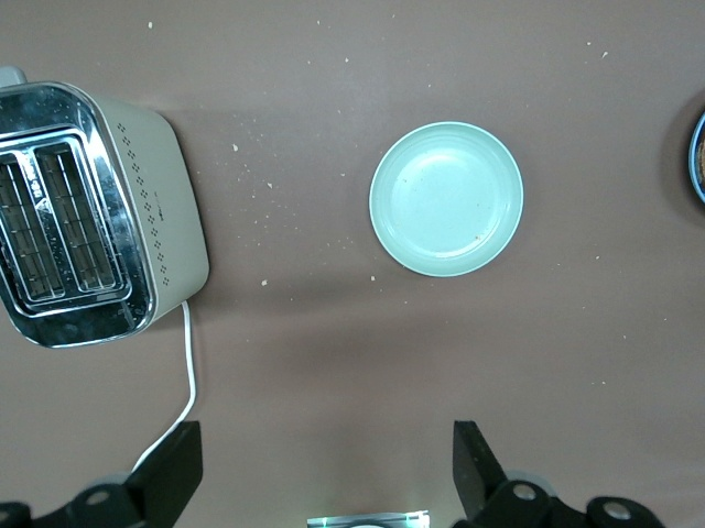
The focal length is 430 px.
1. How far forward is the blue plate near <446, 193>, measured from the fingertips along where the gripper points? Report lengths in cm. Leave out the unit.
41.1
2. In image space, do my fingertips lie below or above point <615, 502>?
above
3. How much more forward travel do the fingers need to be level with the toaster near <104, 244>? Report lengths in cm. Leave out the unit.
24.6
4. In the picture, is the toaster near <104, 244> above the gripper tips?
yes
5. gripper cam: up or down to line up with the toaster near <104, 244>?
up
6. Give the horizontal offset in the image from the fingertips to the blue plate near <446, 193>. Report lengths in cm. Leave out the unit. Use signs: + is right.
+12.9
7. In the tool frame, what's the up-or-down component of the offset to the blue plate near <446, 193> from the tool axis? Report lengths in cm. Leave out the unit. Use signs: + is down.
-12.7
